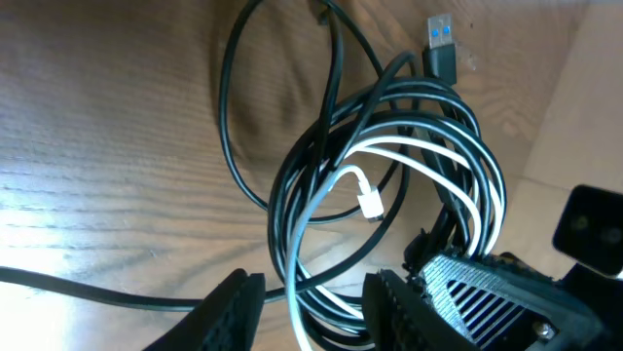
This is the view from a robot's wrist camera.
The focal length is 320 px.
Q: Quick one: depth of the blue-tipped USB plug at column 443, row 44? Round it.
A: 31 cm
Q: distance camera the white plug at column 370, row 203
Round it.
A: 15 cm
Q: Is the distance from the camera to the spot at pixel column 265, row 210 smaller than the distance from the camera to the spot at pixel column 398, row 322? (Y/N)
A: N
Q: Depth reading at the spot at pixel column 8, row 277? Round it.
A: 15 cm
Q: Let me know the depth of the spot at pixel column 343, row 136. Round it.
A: 13 cm
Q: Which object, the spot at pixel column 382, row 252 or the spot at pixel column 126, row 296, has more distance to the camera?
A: The spot at pixel column 382, row 252
